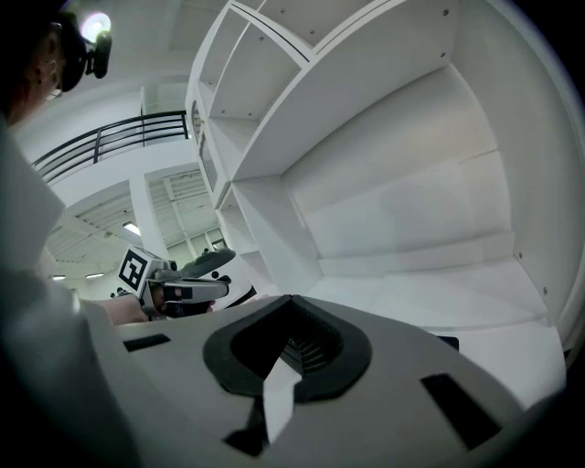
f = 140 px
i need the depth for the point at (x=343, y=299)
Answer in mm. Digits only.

401

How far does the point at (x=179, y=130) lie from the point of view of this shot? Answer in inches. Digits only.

63.4

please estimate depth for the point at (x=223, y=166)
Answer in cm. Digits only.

42.7

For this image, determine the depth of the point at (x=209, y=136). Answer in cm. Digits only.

42.4

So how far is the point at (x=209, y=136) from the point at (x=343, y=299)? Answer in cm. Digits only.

75.6

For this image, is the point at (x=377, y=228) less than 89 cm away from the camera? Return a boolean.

true

